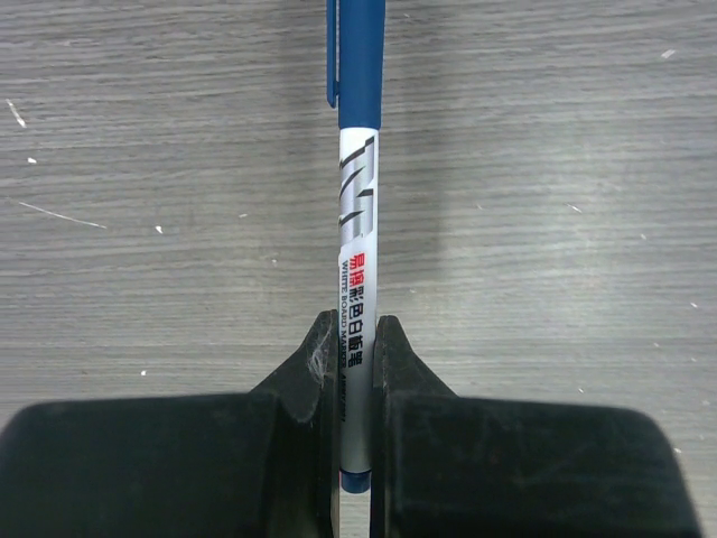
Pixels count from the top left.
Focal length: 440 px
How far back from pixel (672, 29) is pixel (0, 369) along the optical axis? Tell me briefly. How much farther pixel (0, 369) is than pixel (672, 29) from the camera: 6.9 centimeters.
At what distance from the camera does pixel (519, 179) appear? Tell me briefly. Pixel (519, 179) has a depth from the camera of 16.2 centimeters.
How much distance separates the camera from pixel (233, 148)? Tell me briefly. In camera coordinates, pixel (233, 148) has a depth of 16.6 centimeters.
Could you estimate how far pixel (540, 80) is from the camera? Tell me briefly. Relative to the camera, pixel (540, 80) sits at a depth of 15.0 centimeters.
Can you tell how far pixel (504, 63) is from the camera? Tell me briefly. Pixel (504, 63) appears at a camera distance of 14.9 centimeters.
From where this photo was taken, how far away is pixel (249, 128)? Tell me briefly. Measured from the camera, pixel (249, 128) is 16.3 centimeters away.
